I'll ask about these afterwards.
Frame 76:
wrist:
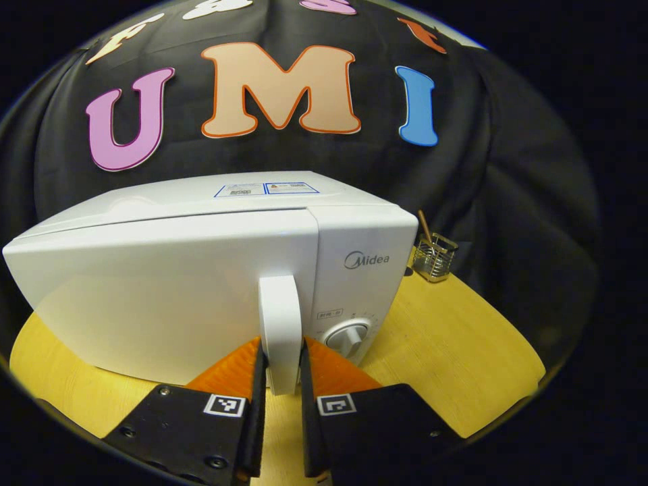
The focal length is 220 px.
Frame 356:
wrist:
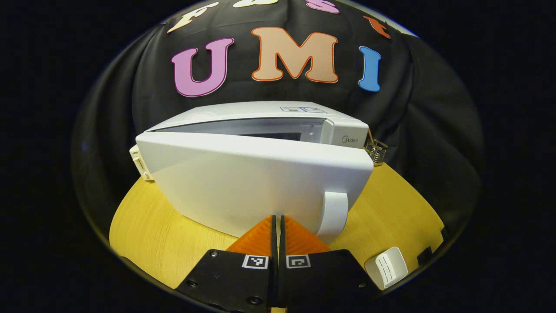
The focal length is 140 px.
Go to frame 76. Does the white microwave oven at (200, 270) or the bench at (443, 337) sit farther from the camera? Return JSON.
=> {"estimate": "bench"}
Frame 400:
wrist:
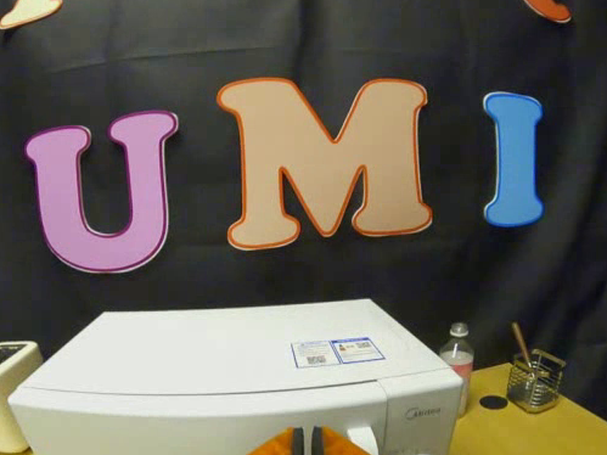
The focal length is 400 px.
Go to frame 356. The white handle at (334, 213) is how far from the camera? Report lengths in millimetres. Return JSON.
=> {"estimate_mm": 109}
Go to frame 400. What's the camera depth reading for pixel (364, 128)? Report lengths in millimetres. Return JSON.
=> {"estimate_mm": 663}
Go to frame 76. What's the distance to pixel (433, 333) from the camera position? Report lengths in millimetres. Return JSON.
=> {"estimate_mm": 330}
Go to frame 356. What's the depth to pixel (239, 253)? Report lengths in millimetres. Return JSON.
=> {"estimate_mm": 69}
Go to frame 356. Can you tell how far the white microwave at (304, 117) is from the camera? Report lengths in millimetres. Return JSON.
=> {"estimate_mm": 210}
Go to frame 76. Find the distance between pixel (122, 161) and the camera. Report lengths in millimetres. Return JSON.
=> {"estimate_mm": 315}
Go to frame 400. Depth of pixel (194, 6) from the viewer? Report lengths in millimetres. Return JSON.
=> {"estimate_mm": 621}
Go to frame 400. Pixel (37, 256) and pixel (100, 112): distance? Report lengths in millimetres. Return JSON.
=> {"estimate_mm": 329}
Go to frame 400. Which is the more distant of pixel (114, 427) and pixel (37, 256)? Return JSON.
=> {"estimate": "pixel (37, 256)"}
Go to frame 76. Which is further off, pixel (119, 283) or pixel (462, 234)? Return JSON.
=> {"estimate": "pixel (462, 234)"}
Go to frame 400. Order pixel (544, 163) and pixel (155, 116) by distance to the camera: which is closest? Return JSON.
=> {"estimate": "pixel (155, 116)"}
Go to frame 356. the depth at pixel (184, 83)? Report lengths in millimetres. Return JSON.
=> {"estimate_mm": 417}
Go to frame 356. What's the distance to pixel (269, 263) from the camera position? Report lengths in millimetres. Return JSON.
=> {"estimate_mm": 61}
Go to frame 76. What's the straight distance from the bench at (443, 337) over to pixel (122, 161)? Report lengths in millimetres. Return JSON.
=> {"estimate_mm": 825}
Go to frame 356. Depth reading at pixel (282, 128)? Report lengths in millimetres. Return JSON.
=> {"estimate_mm": 218}
